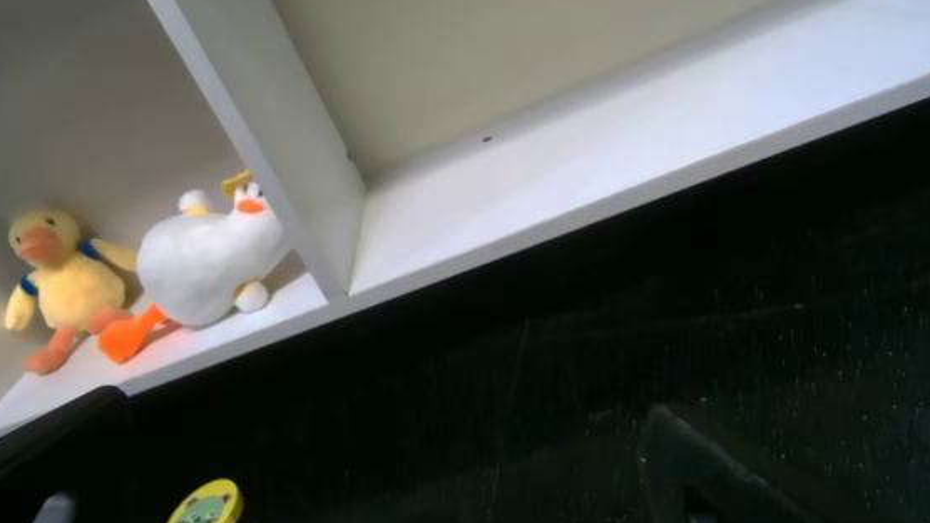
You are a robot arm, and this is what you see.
Q1. If you had to point to where the yellow plush duck located at column 74, row 286 is, would you point right or left of centre?
A1. left

Q2. If the photo were rotated a quarter turn clockwise, would the yellow plush duck located at column 74, row 286 end up nearer the bottom or top?
A2. top

